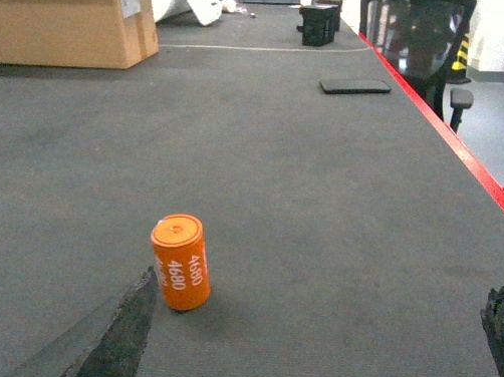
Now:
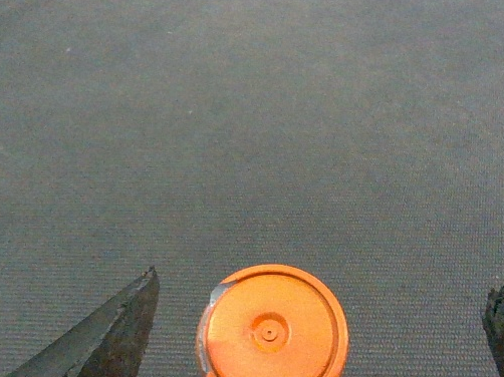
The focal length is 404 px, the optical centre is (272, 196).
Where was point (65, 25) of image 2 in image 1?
[95, 136]
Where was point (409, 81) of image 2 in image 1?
[291, 174]
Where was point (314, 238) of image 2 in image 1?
[217, 238]
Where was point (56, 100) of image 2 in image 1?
[88, 175]
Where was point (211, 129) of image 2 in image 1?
[175, 192]
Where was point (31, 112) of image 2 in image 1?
[73, 180]
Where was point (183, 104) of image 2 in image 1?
[161, 180]
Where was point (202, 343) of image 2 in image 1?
[153, 229]
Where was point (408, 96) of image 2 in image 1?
[287, 181]
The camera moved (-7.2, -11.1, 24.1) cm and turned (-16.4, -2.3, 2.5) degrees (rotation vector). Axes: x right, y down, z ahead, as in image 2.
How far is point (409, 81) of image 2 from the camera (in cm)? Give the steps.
In image 1: (291, 174)
Lens distortion: small
Corrected for the turn = (291, 174) rotated by (16.4, 2.3, -2.5) degrees = (305, 51)
Parallax in x = 305 - 409 = -104 px
Pixels from centre = 305 - 272 = 33 px
Depth = (focal length * move right - pixels from centre * move ahead) / parallax = (404 * (-7.2) - 33 * 24.1) / (-104) = (-2908.8 - 795.3) / (-104) = -3704.1 / (-104) = 35.6 cm
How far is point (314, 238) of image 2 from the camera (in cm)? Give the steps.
In image 1: (217, 238)
Lens distortion: small
Corrected for the turn = (217, 238) rotated by (16.4, 2.3, -2.5) degrees = (232, 124)
Parallax in y = 124 - 238 = -114 px
Pixels from centre = 124 - 196 = -72 px
Depth = (focal length * move down - pixels from centre * move ahead) / parallax = (404 * (-11.1) - (-72) * 24.1) / (-114) = (-4484.4 - (-1735.2)) / (-114) = -2749.2 / (-114) = 24.1 cm
